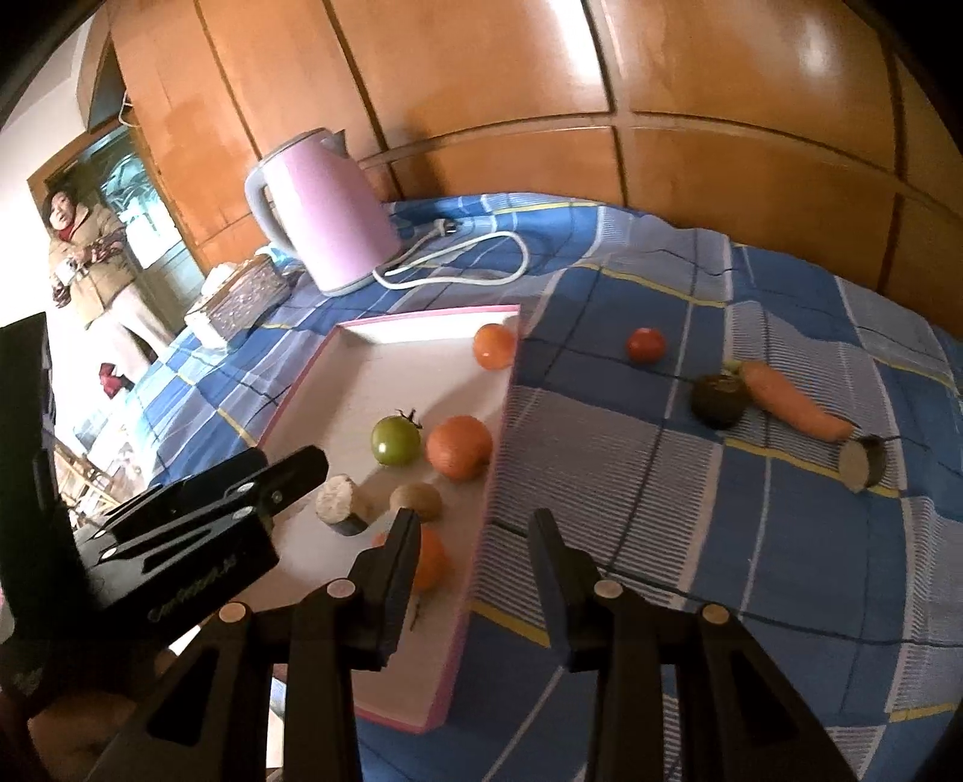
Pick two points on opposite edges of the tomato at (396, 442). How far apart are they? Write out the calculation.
Actual size ≈ 3.1 cm
Edge pixels: (395, 416), (397, 465)
Size in pixels = sqrt((397 - 395)^2 + (465 - 416)^2) = 49 px
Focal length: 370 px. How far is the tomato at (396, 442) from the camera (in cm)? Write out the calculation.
Depth = focal length * actual size / size in pixels = 370 * 3.1 / 49 = 23.4 cm
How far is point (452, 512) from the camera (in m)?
0.21
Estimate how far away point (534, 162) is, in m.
0.41
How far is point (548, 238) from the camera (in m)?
0.43
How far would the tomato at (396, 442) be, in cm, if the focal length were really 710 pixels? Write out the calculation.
Depth = focal length * actual size / size in pixels = 710 * 3.1 / 49 = 44.9 cm
